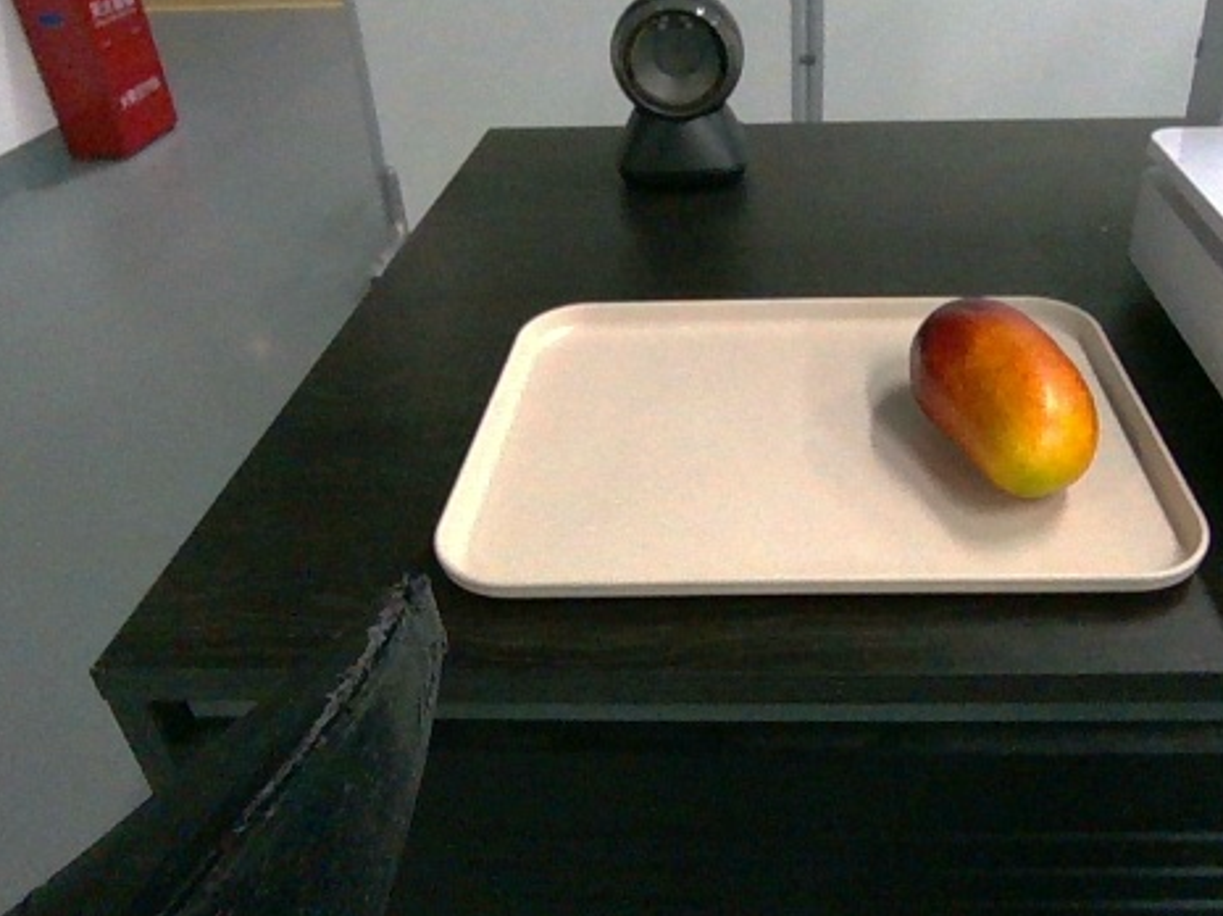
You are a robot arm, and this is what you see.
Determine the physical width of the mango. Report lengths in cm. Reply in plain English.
Looks like 6 cm.
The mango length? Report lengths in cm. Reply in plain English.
10 cm or so.
